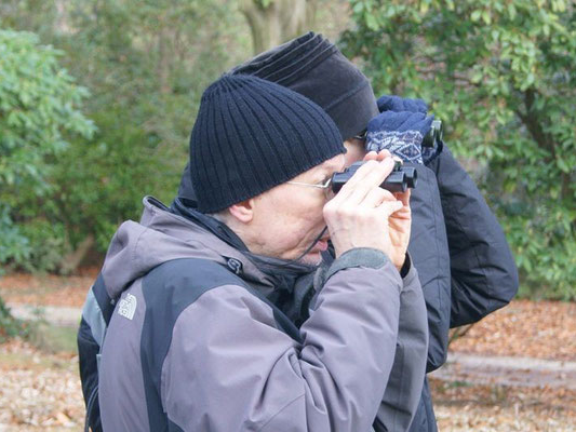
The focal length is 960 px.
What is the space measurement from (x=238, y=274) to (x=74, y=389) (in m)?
6.18

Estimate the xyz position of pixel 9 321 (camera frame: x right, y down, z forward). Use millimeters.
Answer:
(-3074, 1162, 10575)

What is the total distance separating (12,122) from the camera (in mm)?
9980

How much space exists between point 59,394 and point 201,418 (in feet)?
20.0

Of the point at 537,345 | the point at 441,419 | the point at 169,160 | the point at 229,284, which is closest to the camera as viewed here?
the point at 229,284

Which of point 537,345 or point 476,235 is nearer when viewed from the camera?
point 476,235

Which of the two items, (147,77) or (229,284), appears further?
(147,77)

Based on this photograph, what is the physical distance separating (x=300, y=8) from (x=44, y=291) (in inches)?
448

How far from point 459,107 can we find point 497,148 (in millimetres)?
446

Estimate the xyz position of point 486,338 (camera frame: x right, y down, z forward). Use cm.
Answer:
(315, 194, 1515)

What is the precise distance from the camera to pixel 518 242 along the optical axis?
7.59 metres

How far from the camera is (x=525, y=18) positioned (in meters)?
7.16

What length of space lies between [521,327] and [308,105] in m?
14.6

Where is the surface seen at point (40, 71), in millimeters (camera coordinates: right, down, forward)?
(-2684, -1565, 10401)

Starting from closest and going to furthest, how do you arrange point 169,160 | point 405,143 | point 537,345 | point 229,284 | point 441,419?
1. point 229,284
2. point 405,143
3. point 441,419
4. point 537,345
5. point 169,160

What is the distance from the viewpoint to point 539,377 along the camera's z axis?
11.6 meters

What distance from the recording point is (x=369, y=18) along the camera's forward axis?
23.4ft

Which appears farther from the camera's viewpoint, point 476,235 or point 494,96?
point 494,96

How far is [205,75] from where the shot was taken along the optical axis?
19053 mm

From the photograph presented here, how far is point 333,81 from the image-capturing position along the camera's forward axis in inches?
102

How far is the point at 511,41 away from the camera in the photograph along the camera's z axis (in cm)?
698

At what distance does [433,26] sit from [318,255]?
19.1 feet

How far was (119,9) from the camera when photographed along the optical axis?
60.9 feet
